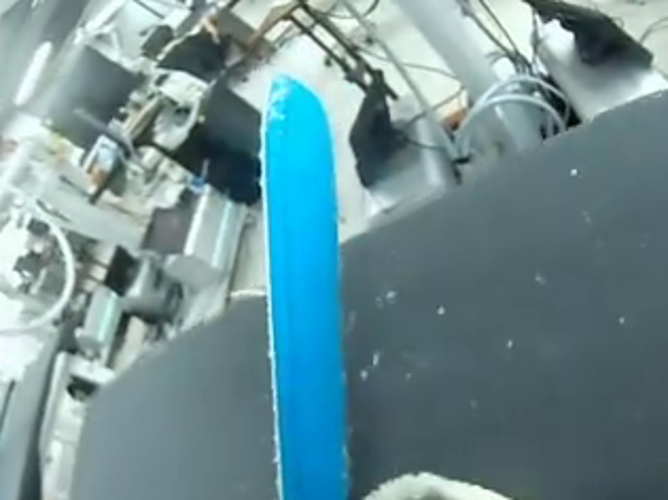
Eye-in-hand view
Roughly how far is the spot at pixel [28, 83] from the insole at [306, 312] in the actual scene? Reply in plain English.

The actual distance between the spot at pixel [28, 83] and the insole at [306, 312] is close to 616.5 cm.

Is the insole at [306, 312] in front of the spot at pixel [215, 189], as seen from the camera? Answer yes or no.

Yes.

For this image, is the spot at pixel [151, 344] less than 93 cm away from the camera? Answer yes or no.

No.

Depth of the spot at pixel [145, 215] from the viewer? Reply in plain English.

The camera sees the spot at pixel [145, 215] at a depth of 207.9 cm.

